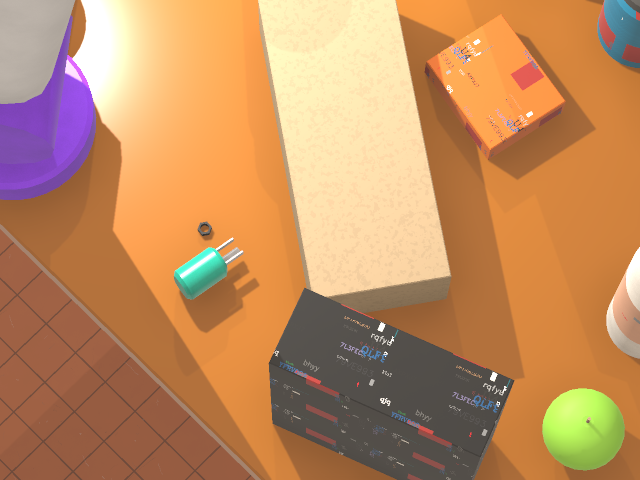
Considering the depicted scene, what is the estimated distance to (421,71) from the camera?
187.2cm

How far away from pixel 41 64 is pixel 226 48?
0.884 feet

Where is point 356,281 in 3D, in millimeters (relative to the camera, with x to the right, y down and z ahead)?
(27, 31, 1755)

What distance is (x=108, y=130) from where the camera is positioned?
1857 mm

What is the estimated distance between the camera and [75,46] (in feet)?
6.16

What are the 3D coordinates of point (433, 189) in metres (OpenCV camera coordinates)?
(0.086, -0.038, 1.775)

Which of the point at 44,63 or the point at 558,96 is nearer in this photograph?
the point at 44,63

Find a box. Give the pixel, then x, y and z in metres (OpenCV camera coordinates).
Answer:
(494, 86), at (0.136, -0.120, 1.841)

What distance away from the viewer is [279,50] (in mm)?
1805

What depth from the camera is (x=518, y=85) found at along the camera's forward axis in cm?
184.1

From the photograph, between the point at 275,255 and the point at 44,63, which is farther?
the point at 275,255

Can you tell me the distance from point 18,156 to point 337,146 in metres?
0.24

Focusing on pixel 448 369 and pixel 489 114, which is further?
pixel 489 114

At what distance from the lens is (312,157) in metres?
1.78

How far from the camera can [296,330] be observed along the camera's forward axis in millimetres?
1604

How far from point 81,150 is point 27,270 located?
73.2 centimetres

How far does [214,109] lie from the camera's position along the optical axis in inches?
73.32

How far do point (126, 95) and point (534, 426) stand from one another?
41.4 cm
